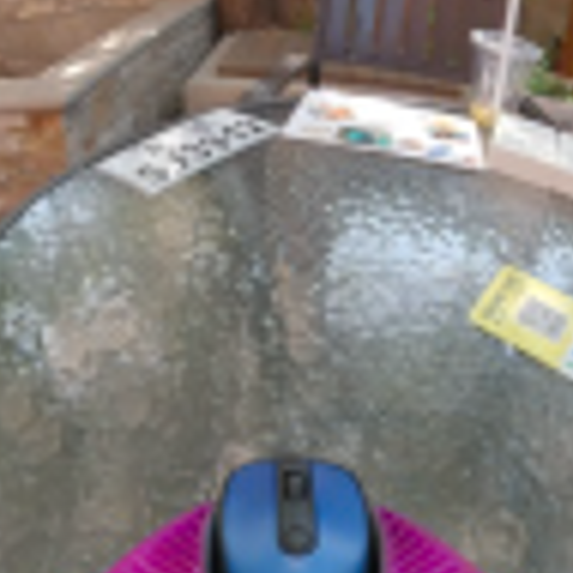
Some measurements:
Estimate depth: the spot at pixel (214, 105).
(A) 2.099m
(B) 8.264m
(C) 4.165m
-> A
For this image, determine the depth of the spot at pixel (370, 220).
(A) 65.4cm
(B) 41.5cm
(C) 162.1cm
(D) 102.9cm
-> B
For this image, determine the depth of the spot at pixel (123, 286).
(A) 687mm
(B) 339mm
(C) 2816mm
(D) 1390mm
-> B
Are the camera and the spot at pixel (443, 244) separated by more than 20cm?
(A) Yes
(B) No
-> A
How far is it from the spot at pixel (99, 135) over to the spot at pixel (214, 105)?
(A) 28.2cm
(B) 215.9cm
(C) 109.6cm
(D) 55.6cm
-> D
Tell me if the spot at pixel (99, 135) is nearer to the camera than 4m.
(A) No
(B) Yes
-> B
